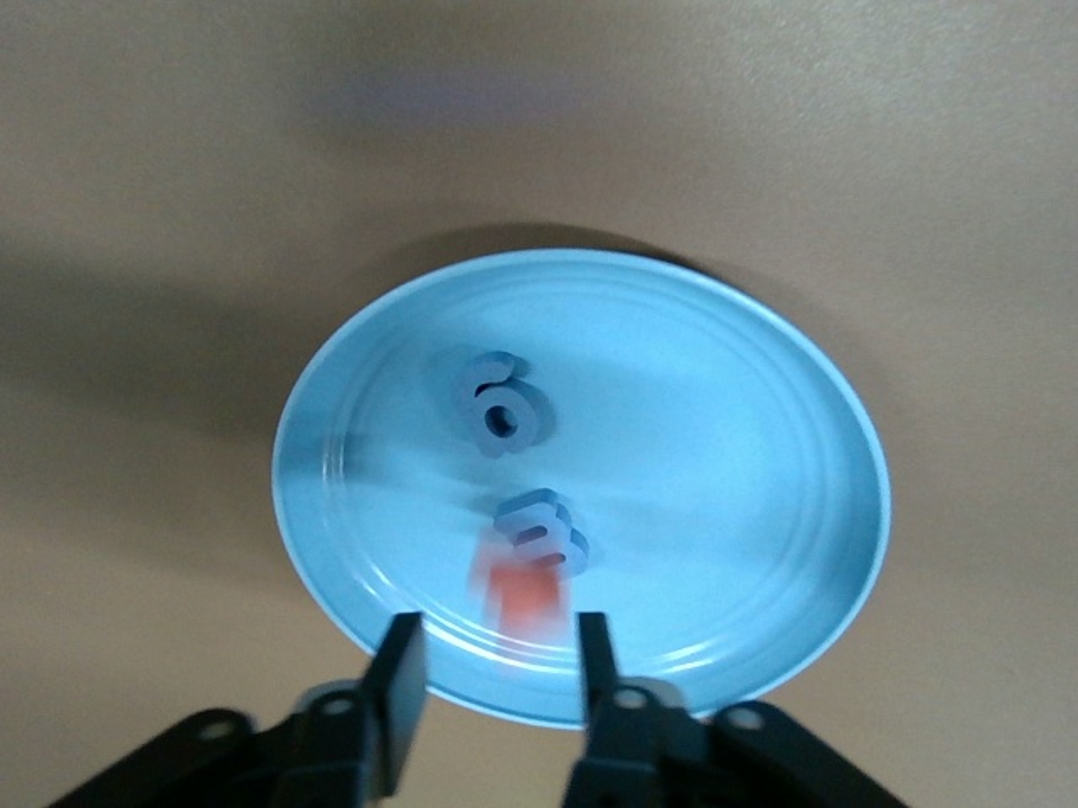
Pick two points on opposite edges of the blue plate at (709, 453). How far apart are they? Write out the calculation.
Real size: about 18.8 cm
Opposite edges: (278, 518), (881, 453)
Apparent size = sqrt((881 - 278)^2 + (518 - 453)^2) = 606 px
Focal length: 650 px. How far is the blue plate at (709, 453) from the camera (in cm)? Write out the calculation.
Depth = focal length * real size / apparent size = 650 * 18.8 / 606 = 20.2 cm
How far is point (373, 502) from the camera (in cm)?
23.3
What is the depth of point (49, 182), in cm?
19.4
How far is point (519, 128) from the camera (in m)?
0.17
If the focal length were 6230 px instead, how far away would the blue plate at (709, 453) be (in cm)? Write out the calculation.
Depth = focal length * real size / apparent size = 6230 * 18.8 / 606 = 193.3 cm
